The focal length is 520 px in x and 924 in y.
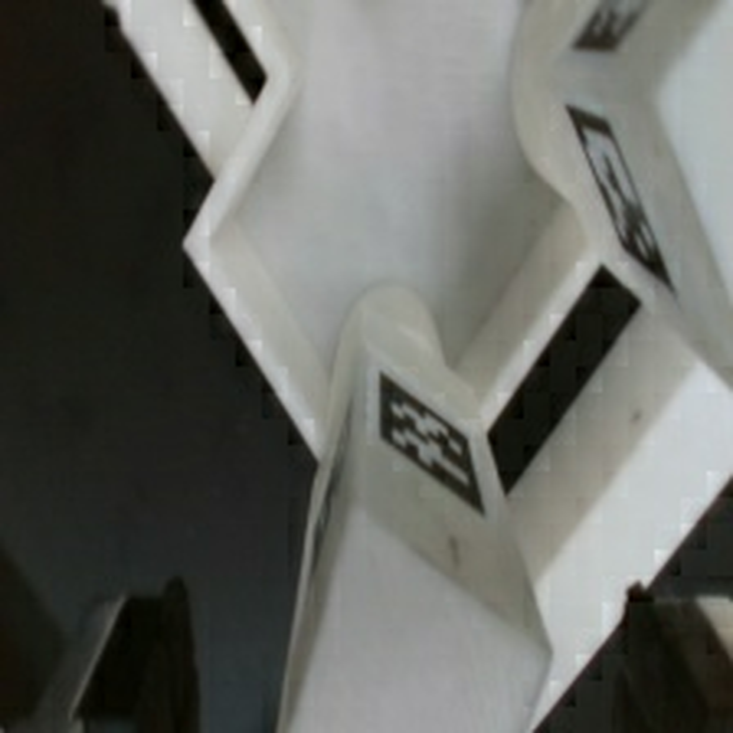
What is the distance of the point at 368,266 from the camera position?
149 mm

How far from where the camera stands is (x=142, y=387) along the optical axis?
0.16 m

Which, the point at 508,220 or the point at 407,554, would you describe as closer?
the point at 407,554

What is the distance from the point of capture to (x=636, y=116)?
6.5cm

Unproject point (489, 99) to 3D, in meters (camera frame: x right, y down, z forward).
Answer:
(0.032, -0.040, 0.140)

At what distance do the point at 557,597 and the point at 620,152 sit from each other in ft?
0.28

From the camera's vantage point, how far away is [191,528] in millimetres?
167

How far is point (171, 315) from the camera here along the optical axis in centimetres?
15.4

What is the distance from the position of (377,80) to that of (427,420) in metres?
0.06

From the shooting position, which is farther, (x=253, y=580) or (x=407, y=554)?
(x=253, y=580)

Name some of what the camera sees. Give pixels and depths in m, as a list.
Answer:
- tagged white bar [427,436]: 0.096 m

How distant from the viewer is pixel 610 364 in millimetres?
153

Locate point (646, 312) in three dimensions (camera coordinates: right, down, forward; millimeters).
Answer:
(80, -8, 151)

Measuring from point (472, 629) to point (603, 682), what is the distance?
13.1 centimetres

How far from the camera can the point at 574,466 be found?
14.8 cm

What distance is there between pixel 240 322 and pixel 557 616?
0.312 feet

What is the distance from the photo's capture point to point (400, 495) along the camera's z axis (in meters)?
0.08

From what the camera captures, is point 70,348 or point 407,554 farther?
point 70,348
